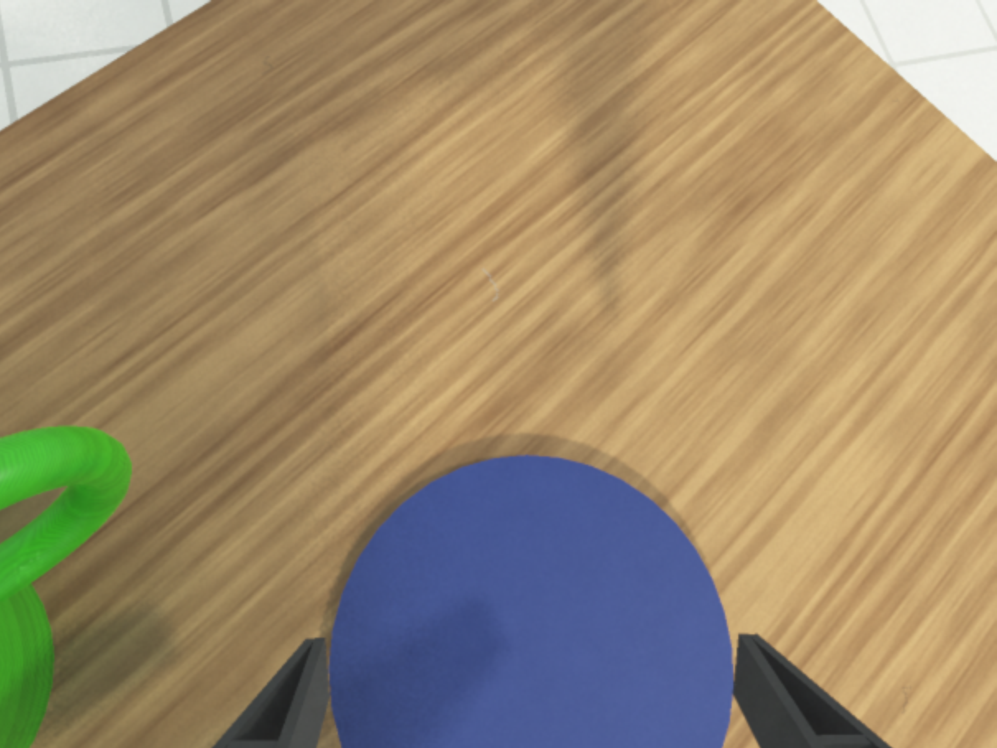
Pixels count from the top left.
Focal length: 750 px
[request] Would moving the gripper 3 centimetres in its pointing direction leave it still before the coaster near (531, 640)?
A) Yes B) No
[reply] A
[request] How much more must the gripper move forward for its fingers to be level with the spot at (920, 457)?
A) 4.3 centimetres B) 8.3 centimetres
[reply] B
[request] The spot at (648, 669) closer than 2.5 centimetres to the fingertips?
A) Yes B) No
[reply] B
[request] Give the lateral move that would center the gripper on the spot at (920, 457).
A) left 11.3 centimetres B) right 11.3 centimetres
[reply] B
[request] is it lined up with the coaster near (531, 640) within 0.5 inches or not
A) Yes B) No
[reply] B
